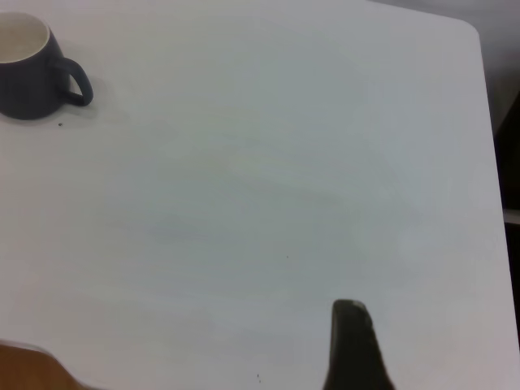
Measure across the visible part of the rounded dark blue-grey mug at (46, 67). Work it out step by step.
True span ≈ 9.9 cm
Opposite edges: (46, 24), (46, 115)
Span in pixels = 115 − 24 = 91 px
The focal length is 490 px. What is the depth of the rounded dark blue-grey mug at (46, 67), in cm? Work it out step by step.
Distance = focal length × true span ÷ span in pixels = 490 × 9.9 ÷ 91 = 53.3 cm
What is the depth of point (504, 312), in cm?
50.6
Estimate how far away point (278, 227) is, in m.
0.530
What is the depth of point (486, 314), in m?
0.503
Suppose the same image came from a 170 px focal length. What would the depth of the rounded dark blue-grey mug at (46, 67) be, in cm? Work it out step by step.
Distance = focal length × true span ÷ span in pixels = 170 × 9.9 ÷ 91 = 18.5 cm
